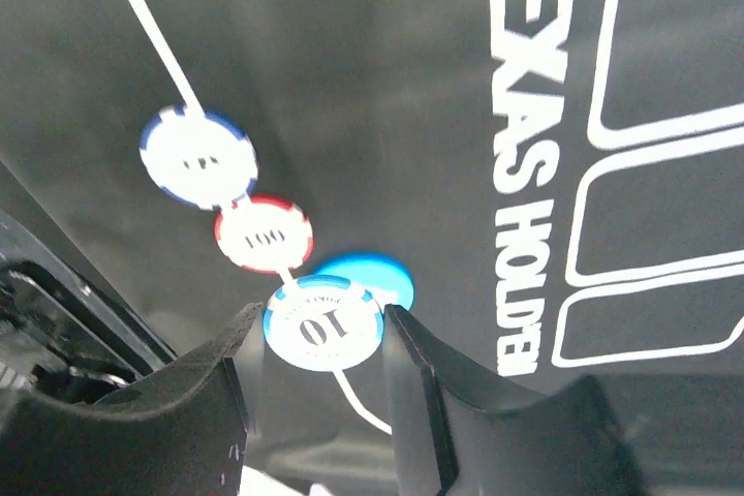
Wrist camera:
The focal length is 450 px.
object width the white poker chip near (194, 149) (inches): 1.6
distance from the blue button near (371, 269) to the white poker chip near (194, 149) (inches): 3.5
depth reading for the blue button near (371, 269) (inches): 7.7
